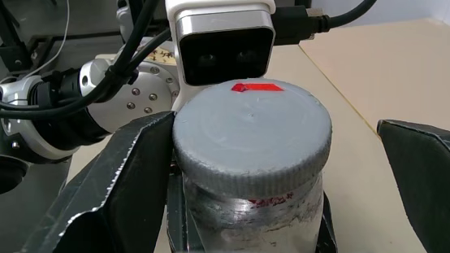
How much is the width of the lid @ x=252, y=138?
0.043 meters
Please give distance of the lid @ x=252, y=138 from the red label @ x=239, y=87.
0.028 meters
